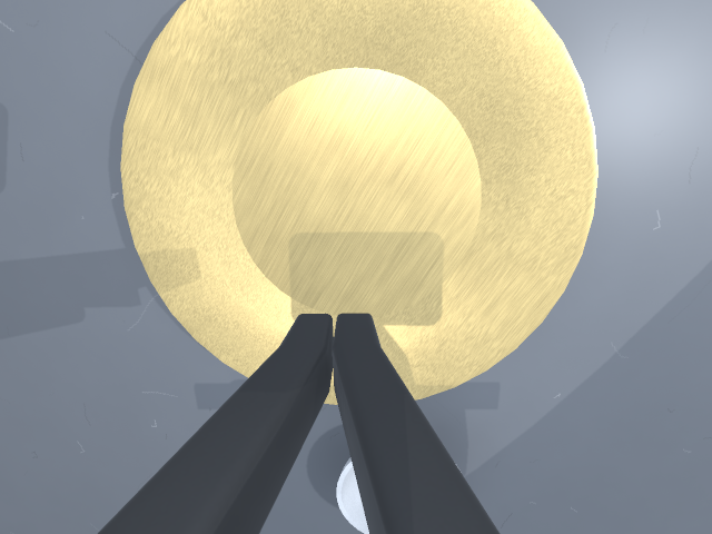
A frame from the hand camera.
The plate near (361,176) is at a depth of 8.5 in.
From the plate near (361,176) to the spot at (673,444) it is 10.4 in.
The distance separating the spot at (282,277) and the spot at (502,407) is roughly 6.4 in.
